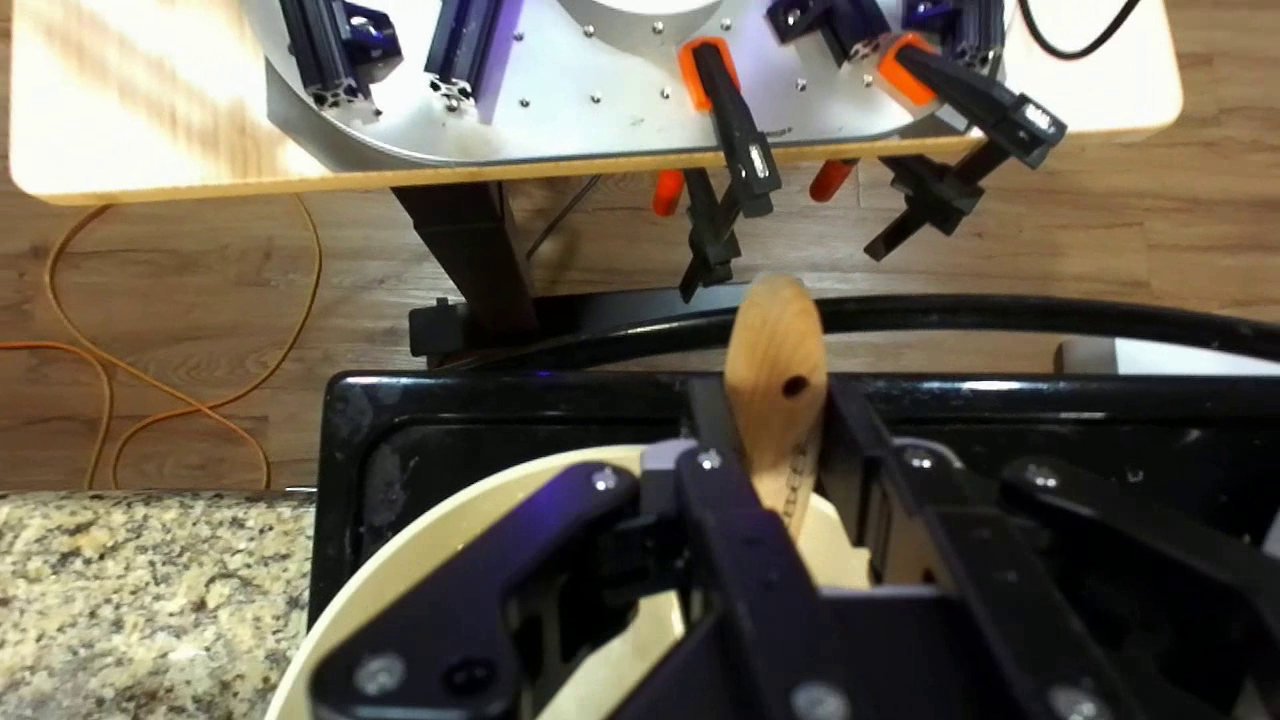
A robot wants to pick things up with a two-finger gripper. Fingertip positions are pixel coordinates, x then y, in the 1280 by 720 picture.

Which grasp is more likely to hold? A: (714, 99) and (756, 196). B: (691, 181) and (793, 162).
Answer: B

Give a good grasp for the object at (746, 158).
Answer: [[696, 135], [758, 120]]

